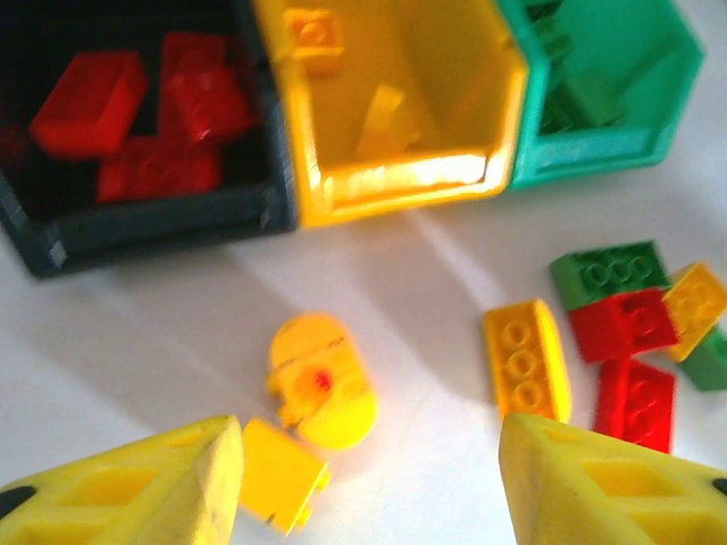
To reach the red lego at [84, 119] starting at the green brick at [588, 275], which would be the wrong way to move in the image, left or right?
Right

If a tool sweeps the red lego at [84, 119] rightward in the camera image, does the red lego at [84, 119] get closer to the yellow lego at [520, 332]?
Yes

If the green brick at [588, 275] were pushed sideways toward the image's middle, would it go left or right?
Left

